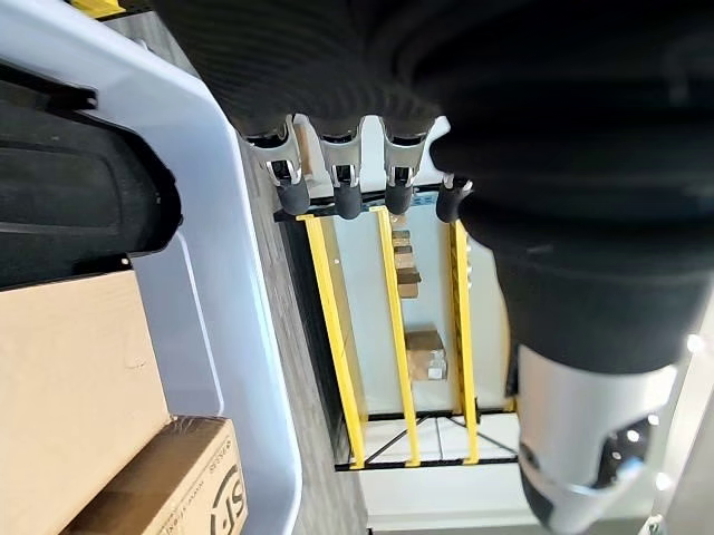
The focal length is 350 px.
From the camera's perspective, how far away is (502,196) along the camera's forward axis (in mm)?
60

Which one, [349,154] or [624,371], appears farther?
[349,154]

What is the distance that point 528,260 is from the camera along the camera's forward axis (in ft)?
0.199

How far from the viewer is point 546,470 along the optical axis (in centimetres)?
7.5

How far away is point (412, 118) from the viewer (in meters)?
0.100

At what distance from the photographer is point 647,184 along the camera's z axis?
0.048m

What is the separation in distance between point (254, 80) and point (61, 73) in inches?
8.59

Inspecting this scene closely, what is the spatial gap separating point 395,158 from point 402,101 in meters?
0.079

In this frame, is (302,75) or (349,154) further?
(349,154)

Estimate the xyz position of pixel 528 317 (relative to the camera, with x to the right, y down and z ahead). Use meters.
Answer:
(0.032, 0.006, 0.068)

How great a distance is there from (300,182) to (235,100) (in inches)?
3.12

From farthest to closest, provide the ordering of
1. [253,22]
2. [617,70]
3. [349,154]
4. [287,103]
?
[349,154] → [287,103] → [253,22] → [617,70]

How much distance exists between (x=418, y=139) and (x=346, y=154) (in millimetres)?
33

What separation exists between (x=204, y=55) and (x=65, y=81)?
22.5 centimetres

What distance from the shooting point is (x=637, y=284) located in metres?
0.053

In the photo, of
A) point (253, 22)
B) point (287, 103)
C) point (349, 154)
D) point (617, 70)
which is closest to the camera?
point (617, 70)

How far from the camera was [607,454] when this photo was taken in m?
0.068

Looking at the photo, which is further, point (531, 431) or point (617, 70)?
point (531, 431)

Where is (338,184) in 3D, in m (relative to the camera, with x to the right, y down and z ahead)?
(-0.014, -0.053, 0.181)

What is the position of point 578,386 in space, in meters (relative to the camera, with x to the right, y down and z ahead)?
(0.040, 0.019, 0.065)

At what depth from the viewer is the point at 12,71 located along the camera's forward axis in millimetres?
190

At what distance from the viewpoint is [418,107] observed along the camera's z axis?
86 millimetres

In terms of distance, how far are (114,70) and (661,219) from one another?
0.294 m
